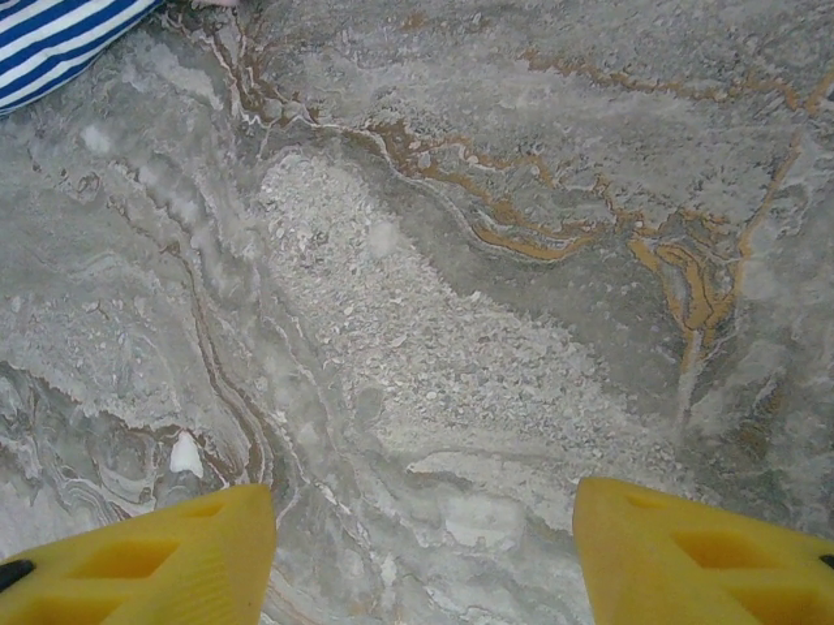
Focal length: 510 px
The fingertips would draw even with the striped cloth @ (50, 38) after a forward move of 21.3 centimetres.
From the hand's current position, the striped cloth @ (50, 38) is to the left.
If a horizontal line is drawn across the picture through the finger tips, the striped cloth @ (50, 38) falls above it.
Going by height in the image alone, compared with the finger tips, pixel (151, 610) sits lower.
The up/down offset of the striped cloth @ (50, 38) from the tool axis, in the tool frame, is 8.8 centimetres up.
